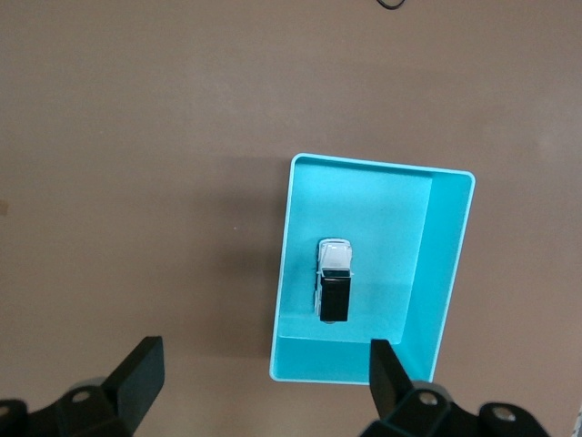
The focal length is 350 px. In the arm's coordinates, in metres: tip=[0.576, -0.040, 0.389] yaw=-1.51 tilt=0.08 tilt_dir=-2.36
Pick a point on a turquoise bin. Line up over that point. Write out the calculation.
Turquoise bin: pixel (401, 214)
Spot straight below the gripper: (269, 213)
Gap right in the image ≈ 0.210 m
Gap up in the image ≈ -0.005 m
Image right, in the arm's axes = (cos(yaw), sin(yaw)) = (cos(-1.51), sin(-1.51)) = (0.061, -0.998)
Image up, in the arm's axes = (-sin(yaw), cos(yaw)) = (0.998, 0.061)
Move = gap right * image right + gap up * image up = 0.210 * (0.061, -0.998) + (-0.005) * (0.998, 0.061) = (0.008, -0.210) m
Goal = tip + move = (0.576, -0.040) + (0.008, -0.210) = (0.584, -0.250) m
Distance to move = sqrt(0.008^2 + (-0.210)^2) = 0.210 m
Lined up before the move (within 0.02 m)? 0.210 >= 0.02, so no
